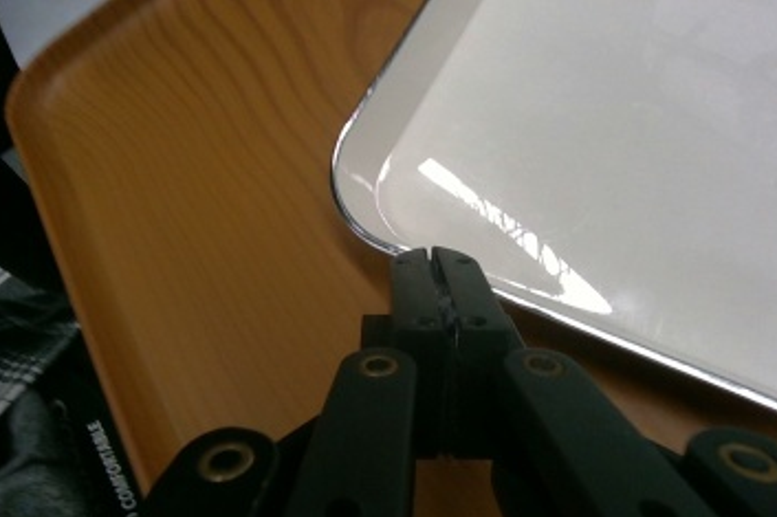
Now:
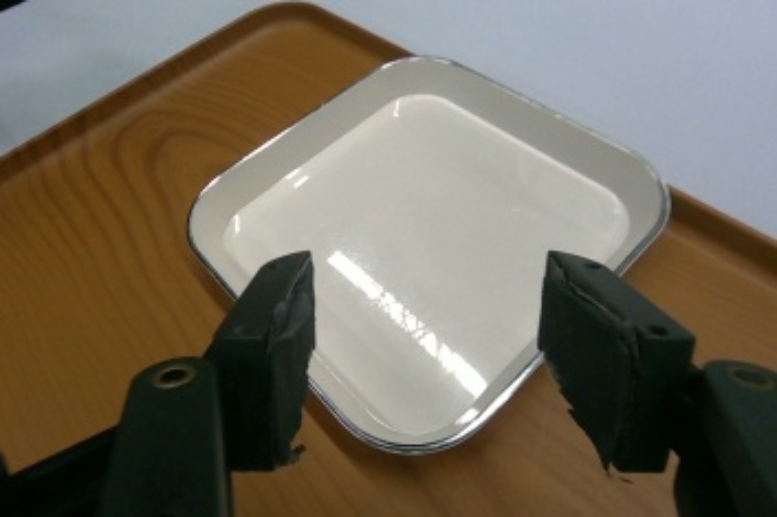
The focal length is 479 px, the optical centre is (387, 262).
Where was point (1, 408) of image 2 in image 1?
[142, 265]
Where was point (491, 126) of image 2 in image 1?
out of view
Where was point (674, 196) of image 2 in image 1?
out of view
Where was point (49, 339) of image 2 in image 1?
[184, 195]
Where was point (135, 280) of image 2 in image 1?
[272, 130]
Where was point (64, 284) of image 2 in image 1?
[194, 135]
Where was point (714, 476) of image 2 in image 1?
on the gripper
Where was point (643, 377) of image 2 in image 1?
on the gripper
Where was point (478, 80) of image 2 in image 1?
out of view
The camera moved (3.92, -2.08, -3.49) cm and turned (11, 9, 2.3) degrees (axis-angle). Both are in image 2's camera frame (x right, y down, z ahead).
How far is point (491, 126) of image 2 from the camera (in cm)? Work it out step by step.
Match in image 1: out of view, so can't triangulate
Depth by eye ≈ 22.6 cm
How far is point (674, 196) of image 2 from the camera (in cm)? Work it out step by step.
Match in image 1: out of view, so can't triangulate
Depth by eye ≈ 18.3 cm
